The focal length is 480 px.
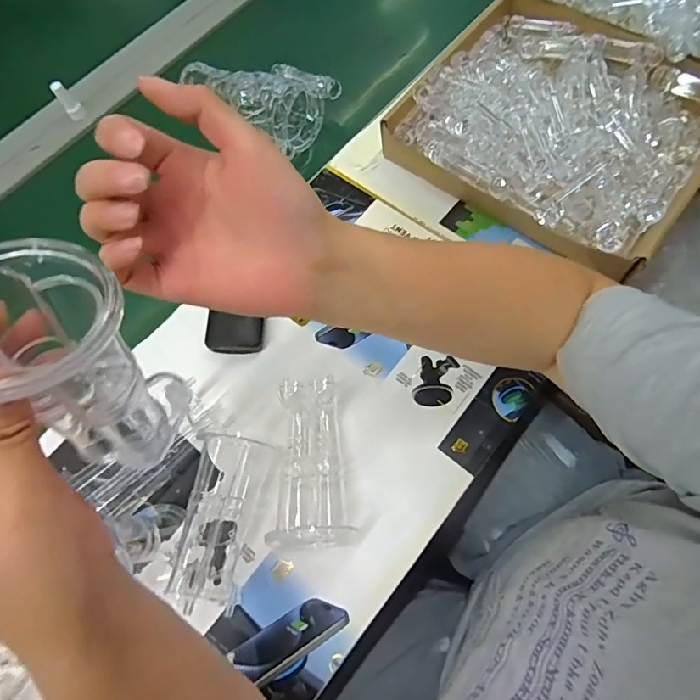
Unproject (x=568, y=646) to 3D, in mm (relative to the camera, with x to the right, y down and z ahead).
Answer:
(124, 166, 276)

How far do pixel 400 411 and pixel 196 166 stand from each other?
289 millimetres

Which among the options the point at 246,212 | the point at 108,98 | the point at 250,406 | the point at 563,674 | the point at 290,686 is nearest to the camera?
the point at 246,212

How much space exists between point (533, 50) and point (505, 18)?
0.202ft

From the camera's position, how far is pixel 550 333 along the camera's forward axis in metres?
0.325

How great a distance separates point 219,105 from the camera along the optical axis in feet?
0.704

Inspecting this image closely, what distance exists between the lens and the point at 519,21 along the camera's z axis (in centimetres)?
56.8

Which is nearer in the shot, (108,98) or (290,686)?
(290,686)

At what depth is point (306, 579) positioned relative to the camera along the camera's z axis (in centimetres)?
41.3

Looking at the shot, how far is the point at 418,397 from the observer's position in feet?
1.490

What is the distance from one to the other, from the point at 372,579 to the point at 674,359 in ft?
0.930

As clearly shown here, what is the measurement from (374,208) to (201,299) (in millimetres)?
334

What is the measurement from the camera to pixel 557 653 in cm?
28.0

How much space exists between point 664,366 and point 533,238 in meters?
0.257

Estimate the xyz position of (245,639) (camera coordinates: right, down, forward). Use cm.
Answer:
(-8.3, 23.1, 40.4)

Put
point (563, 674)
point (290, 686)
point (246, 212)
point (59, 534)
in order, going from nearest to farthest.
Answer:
point (59, 534) → point (246, 212) → point (563, 674) → point (290, 686)

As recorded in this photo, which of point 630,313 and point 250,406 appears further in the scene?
point 250,406

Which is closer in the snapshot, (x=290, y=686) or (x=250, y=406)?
(x=290, y=686)

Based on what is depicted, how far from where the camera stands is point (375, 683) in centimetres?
47.6

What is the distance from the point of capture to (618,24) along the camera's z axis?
527 mm

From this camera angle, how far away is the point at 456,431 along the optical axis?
1.442ft

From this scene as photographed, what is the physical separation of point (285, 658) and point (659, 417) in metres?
0.328

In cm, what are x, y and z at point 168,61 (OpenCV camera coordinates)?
(-26.2, -41.8, 68.2)
